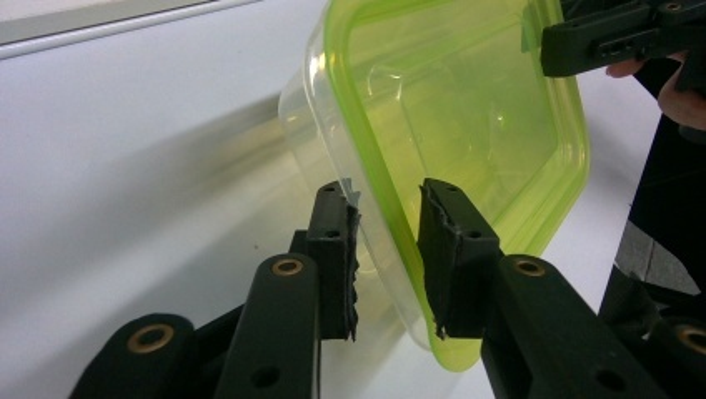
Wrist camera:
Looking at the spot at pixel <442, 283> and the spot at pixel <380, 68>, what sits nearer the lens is the spot at pixel <442, 283>.
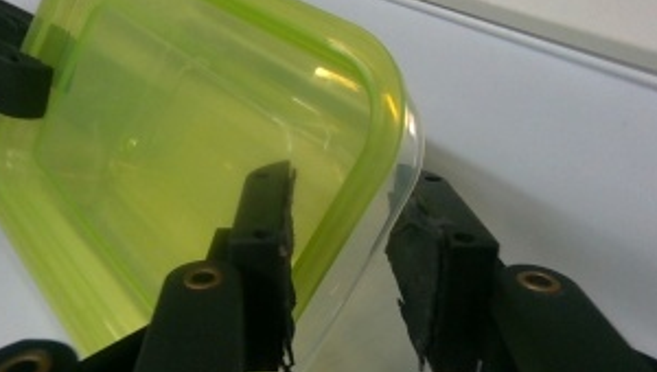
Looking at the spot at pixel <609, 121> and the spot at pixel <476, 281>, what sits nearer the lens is the spot at pixel <476, 281>.
